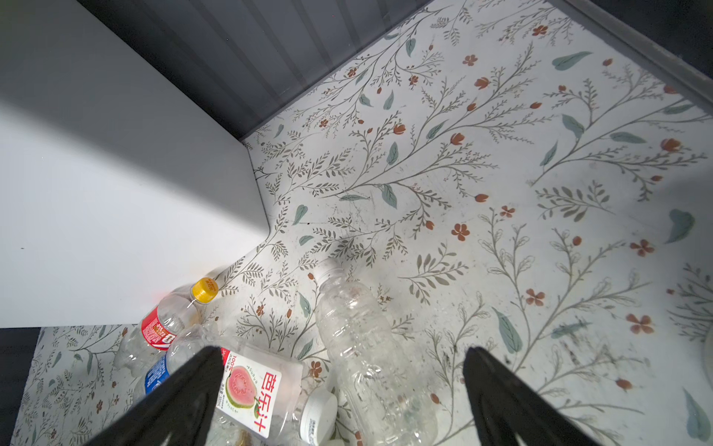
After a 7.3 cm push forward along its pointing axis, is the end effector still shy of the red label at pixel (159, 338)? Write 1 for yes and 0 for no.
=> 1
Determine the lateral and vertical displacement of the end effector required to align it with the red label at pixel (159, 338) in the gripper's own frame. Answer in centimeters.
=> 23.5 cm left / 18.9 cm down
